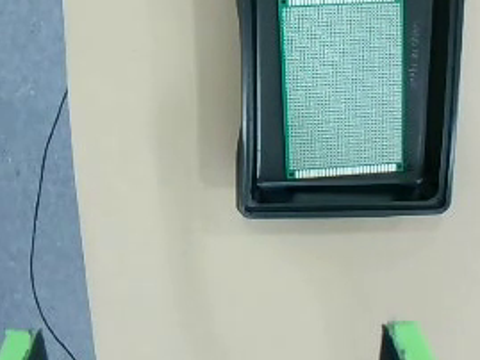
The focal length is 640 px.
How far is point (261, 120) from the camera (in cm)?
40.8
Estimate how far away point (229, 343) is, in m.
0.461
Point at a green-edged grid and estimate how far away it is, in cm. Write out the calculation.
Pixel: (343, 38)
Edges: (282, 88), (403, 82)
Size in pixels = √((403 - 282)² + (88 - 82)²) = 121 px
Physical size ≈ 8.0 cm
Distance = focal length · physical size / size in pixels = 640 · 8.0 / 121 = 42.3 cm
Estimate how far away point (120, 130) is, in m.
0.418
